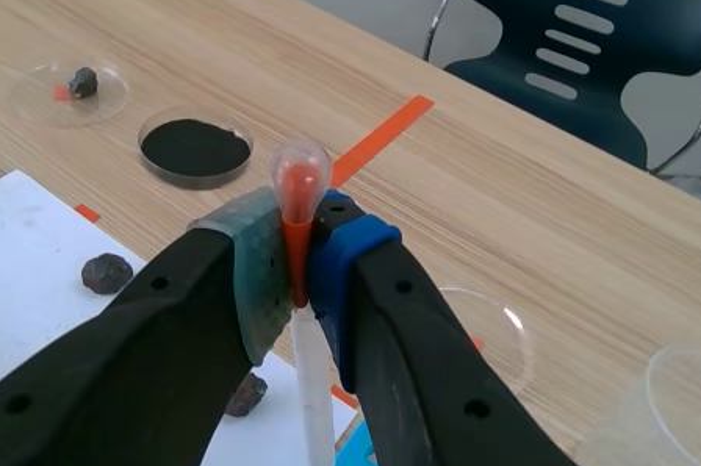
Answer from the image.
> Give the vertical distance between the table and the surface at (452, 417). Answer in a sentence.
Its height is 26.9 cm.
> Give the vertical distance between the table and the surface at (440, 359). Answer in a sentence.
Its height is 26.5 cm.
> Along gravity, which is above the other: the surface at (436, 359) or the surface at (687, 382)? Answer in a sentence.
It's the surface at (436, 359).
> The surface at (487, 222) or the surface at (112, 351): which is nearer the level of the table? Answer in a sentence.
It's the surface at (487, 222).
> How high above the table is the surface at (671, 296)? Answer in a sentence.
Its height is 0.0 cm.
